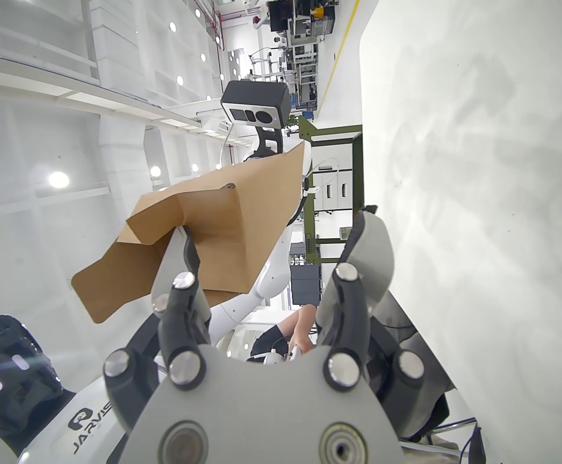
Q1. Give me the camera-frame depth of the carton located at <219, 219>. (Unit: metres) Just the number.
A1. 0.123

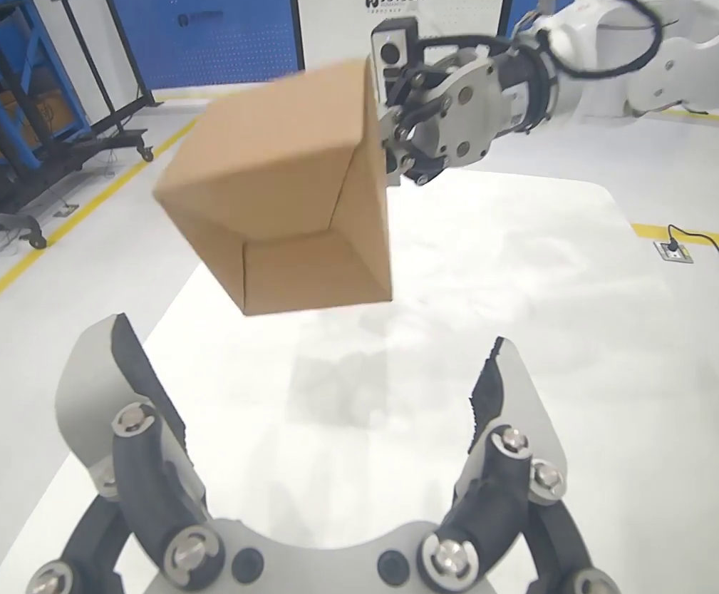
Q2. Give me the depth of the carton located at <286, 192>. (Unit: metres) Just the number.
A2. 0.120

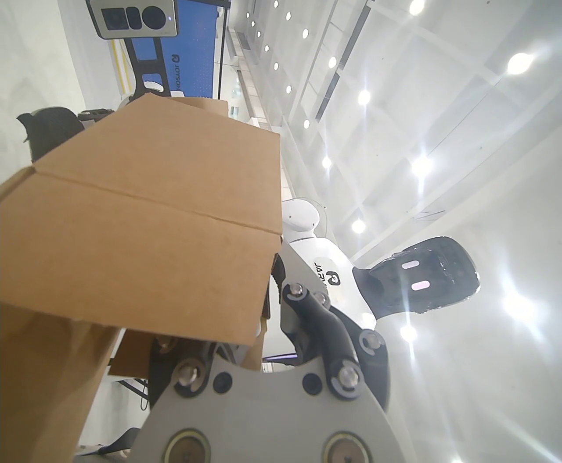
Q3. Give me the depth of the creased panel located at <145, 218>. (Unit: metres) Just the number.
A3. 0.062

